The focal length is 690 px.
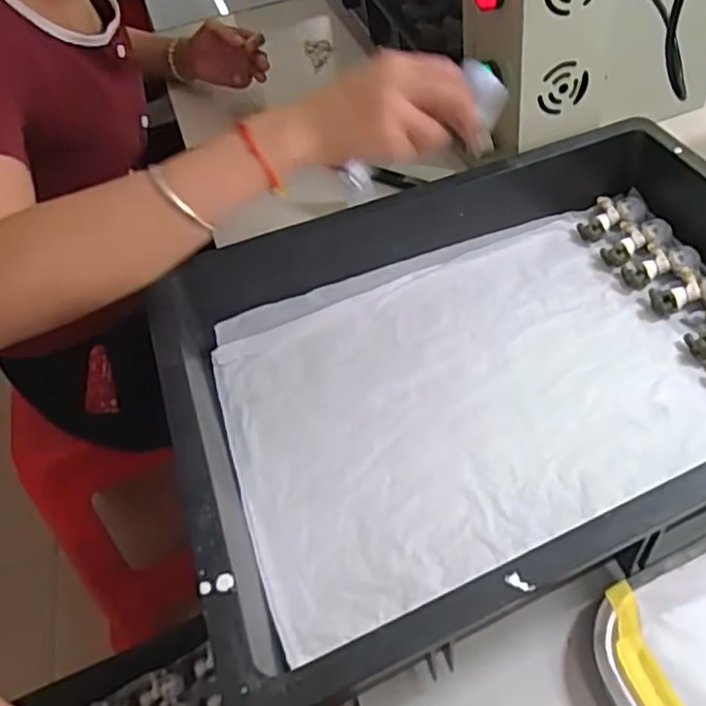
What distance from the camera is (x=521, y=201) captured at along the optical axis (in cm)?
57.9

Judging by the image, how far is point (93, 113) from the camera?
685 millimetres

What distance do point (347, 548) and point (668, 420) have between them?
0.239m

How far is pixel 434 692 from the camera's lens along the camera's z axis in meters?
0.416

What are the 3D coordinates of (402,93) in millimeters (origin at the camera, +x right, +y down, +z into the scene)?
(33, -172, 430)

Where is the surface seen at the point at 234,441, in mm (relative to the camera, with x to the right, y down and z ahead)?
(-81, 58, 517)

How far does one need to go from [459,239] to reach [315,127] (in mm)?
193

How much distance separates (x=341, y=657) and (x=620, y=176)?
46.1 cm

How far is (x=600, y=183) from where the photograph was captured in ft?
1.948

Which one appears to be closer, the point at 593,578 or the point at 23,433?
the point at 593,578

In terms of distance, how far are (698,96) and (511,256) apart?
328 millimetres

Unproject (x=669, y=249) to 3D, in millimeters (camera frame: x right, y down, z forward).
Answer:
(272, -89, 555)

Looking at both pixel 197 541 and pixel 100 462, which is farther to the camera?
pixel 100 462

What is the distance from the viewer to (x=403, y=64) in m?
0.431

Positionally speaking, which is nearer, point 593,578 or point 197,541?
point 197,541

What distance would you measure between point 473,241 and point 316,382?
0.183 meters

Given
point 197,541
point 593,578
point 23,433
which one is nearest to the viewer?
point 197,541

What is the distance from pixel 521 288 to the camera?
22.70 inches

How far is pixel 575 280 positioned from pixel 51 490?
0.766m

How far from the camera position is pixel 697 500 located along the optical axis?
0.359 metres

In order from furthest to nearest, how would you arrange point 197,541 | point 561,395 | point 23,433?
point 23,433 → point 561,395 → point 197,541

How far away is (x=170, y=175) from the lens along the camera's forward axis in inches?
17.71

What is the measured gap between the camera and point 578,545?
0.355 metres
